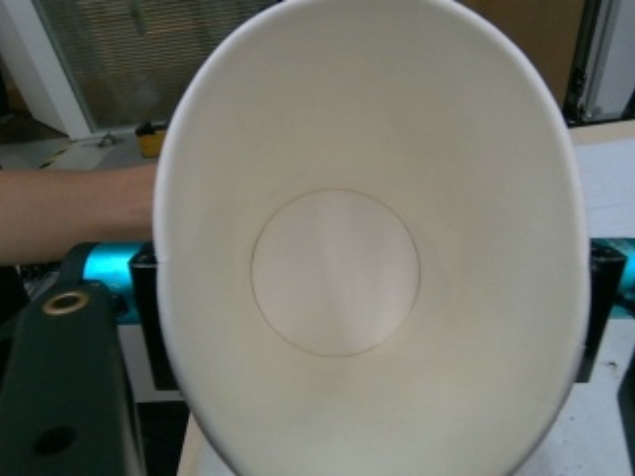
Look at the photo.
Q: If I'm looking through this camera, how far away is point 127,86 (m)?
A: 1.86
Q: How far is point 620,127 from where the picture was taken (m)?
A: 0.53
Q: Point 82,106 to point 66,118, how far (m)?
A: 0.09
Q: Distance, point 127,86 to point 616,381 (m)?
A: 2.03
